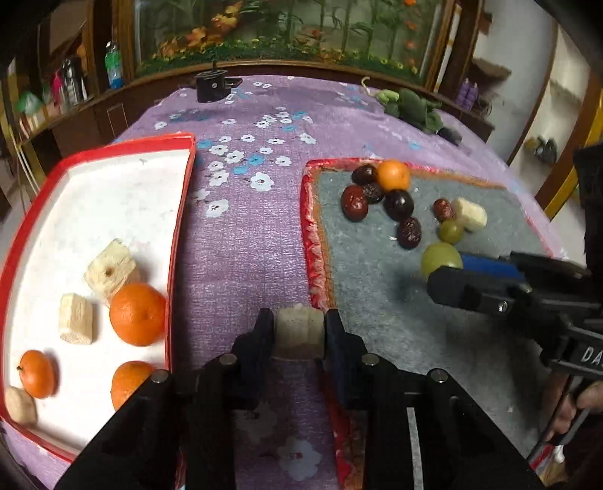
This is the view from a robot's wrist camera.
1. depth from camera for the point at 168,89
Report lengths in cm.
Around 86 centimeters.
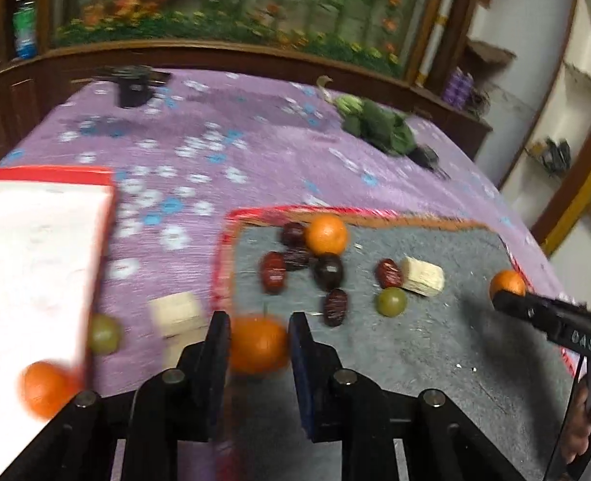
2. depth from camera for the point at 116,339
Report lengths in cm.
Around 15 centimeters.
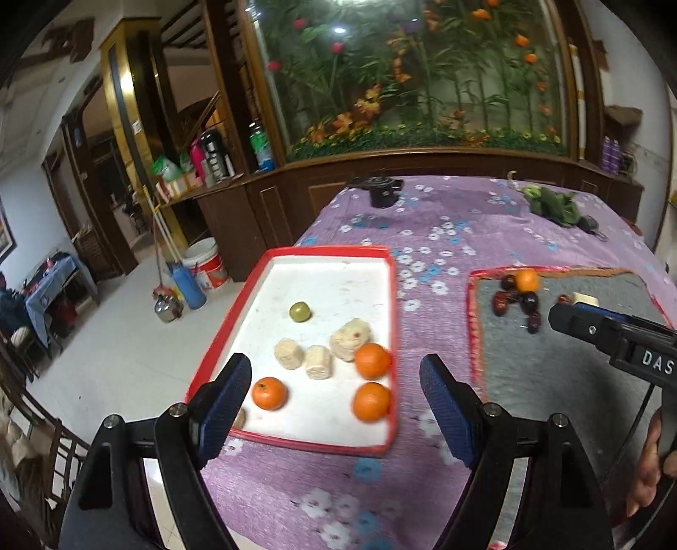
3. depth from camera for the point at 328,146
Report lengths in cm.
Around 132 centimeters.
